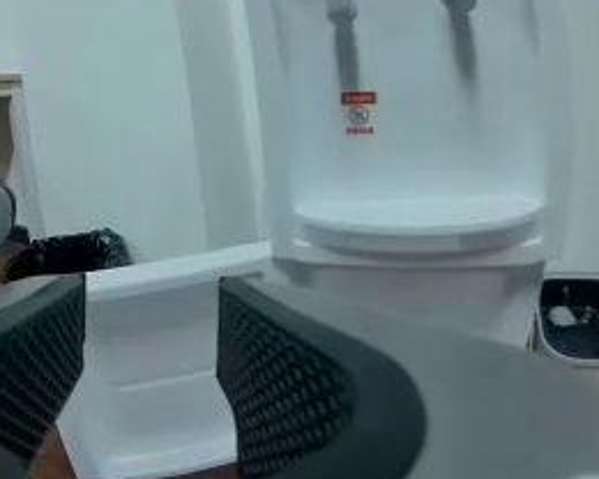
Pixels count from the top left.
What's the distance to the surface at (360, 47) from the camera position in meters? Answer: around 0.313 metres
What's the distance to the surface at (164, 118) from the camera position in meters? Answer: around 0.545 metres
What's the distance to the surface at (8, 178) from the camera position in meters? Answer: around 1.030 metres
What's the distance to the surface at (139, 312) from the camera position in meters? Answer: around 0.348 metres
What's the distance to the surface at (395, 143) from the camera position in meters? Answer: around 0.347 metres
What's the distance to the surface at (254, 118) from the camera position in meters? Answer: around 0.734 metres
How far is the surface at (10, 139) from where the picture was taken in meters? Answer: around 0.945 metres
